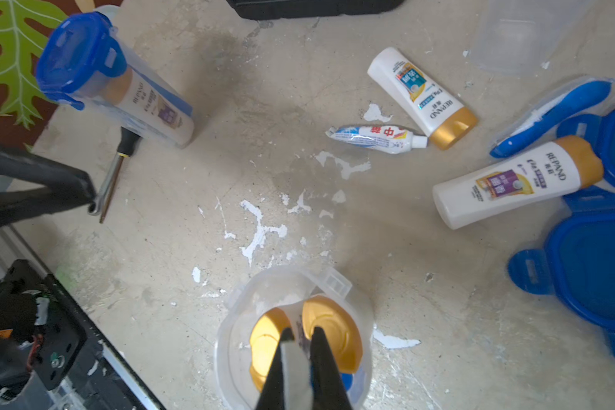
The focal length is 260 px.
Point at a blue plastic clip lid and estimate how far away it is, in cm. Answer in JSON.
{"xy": [82, 50], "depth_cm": 23.9}
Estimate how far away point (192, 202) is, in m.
0.34
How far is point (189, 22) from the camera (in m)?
0.44
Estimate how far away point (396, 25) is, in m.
0.31
